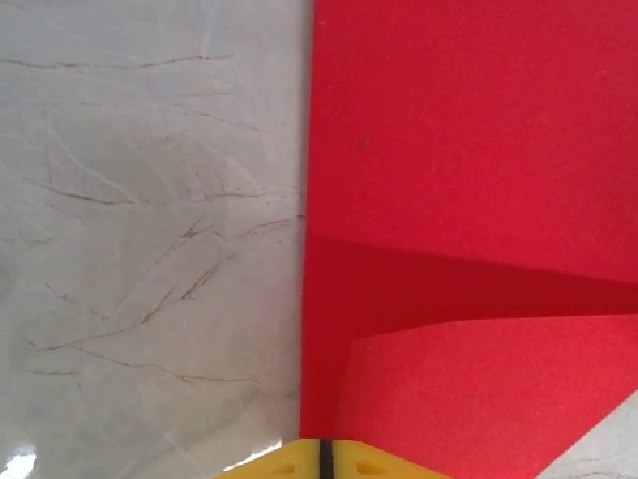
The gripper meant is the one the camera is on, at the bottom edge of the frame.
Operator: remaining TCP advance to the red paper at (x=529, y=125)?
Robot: 6 cm
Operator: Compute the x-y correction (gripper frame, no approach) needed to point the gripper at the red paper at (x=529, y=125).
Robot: Right by 5 cm, up by 5 cm
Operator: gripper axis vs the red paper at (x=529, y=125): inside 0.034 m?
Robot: No
